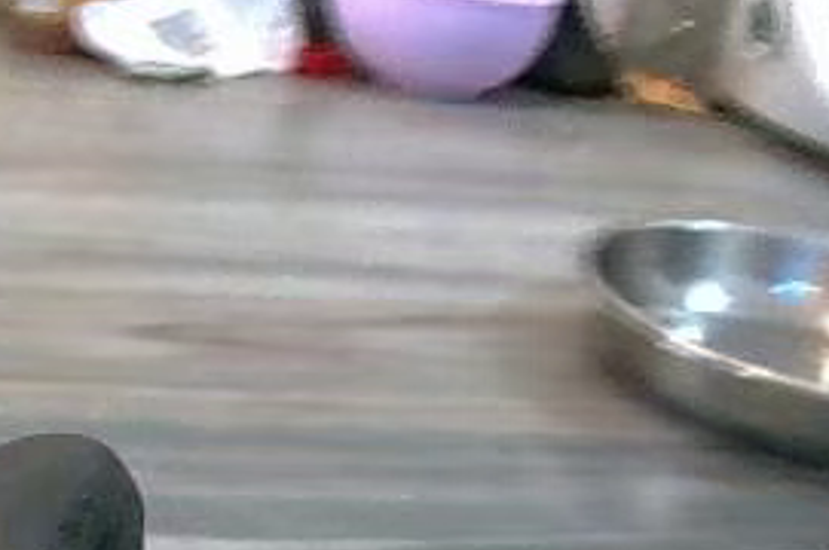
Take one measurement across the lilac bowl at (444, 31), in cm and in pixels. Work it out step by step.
Physical size ≈ 12.7 cm
Endpoints: (328, 14), (543, 47)
Size in pixels = √((543 - 328)² + (47 - 14)²) = 218 px
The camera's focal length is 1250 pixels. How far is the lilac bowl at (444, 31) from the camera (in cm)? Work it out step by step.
Depth = focal length × physical size / size in pixels = 1250 × 12.7 / 218 = 72.8 cm
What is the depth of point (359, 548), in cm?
27.7
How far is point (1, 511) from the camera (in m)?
0.084
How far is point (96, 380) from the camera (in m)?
0.328
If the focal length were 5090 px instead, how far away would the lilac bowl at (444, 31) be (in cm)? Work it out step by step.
Depth = focal length × physical size / size in pixels = 5090 × 12.7 / 218 = 296.5 cm
